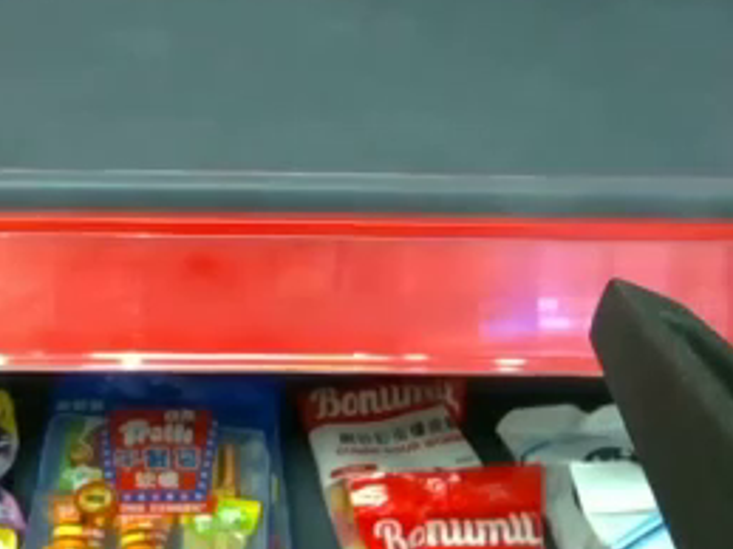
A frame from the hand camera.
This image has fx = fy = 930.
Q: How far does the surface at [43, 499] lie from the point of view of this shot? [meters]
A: About 0.545 meters.
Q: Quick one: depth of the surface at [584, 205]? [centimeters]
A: Its depth is about 23.9 centimeters.
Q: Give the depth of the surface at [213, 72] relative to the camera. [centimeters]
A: The depth is 27.2 centimeters.
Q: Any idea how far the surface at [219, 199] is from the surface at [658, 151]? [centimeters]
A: About 12.1 centimeters, straight-line.
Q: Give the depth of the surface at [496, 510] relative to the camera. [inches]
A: 23.7 inches or so.
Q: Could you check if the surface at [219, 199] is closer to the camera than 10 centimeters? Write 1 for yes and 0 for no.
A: 0
